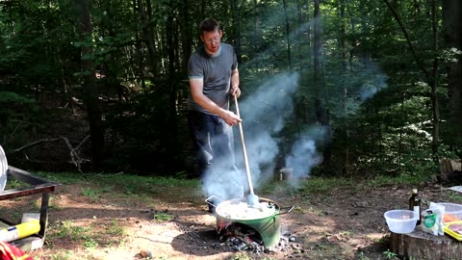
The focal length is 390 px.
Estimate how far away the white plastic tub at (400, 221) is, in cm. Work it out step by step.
Opposite edges: (384, 220), (417, 220)
Physical size ~ 26.8 cm
Apparent size = 417 - 384 = 33 px
Distance from the camera = focal length * physical size / apparent size = 390 * 26.8 / 33 = 316.7 cm
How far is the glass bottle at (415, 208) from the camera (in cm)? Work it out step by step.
Opposite edges: (416, 188), (416, 224)
Physical size ~ 31.7 cm
Apparent size = 224 - 188 = 36 px
Distance from the camera = focal length * physical size / apparent size = 390 * 31.7 / 36 = 343.4 cm
